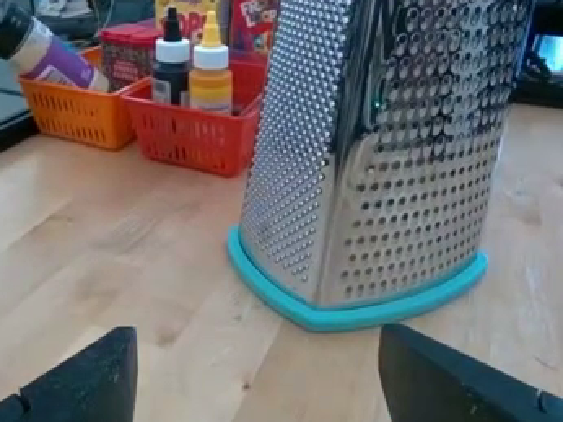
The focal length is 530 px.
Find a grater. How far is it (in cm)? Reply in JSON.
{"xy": [402, 25], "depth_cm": 22.1}
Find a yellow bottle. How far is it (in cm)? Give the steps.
Pixel: (210, 82)
Opposite edges: (210, 12), (210, 111)
Apparent span = 111 - 12 = 99 px
Actual span ≈ 7.6 cm
Distance from the camera = focal length * actual span / apparent span = 530 * 7.6 / 99 = 40.7 cm
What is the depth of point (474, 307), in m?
0.304
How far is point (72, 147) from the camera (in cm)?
48.6
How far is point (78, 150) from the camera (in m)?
0.480
